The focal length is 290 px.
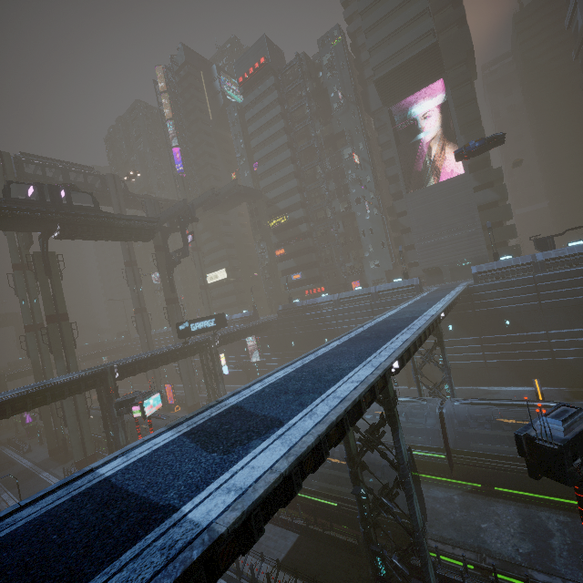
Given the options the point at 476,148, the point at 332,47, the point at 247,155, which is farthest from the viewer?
the point at 247,155

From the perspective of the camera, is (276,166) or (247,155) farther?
(247,155)

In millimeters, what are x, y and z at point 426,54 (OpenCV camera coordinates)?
(19157, -33606, 41281)

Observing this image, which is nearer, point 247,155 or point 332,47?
point 332,47

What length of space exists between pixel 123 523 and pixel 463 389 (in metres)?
38.9

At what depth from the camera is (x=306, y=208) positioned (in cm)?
5741

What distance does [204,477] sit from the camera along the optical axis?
5.37 m

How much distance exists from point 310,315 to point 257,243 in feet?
88.1

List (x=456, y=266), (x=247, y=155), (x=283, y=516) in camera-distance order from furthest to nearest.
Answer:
(x=247, y=155), (x=456, y=266), (x=283, y=516)

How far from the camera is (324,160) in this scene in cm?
5653

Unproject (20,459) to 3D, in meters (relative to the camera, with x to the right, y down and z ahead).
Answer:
(-40.35, 25.03, 43.41)

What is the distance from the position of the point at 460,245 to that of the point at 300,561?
42799 millimetres

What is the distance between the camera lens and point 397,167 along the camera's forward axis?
155ft

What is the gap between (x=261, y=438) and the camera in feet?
21.1

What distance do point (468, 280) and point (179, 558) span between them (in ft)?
154

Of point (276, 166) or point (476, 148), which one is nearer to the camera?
point (476, 148)

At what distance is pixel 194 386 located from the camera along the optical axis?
48969 mm

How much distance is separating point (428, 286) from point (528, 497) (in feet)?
103

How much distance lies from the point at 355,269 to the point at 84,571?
55.0m

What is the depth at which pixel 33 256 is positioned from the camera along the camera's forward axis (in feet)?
117

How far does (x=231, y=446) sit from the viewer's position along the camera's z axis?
6.36 meters

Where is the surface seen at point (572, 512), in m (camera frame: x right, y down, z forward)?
(16.81, 13.21, 17.44)

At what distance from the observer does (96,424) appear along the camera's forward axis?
1634 inches
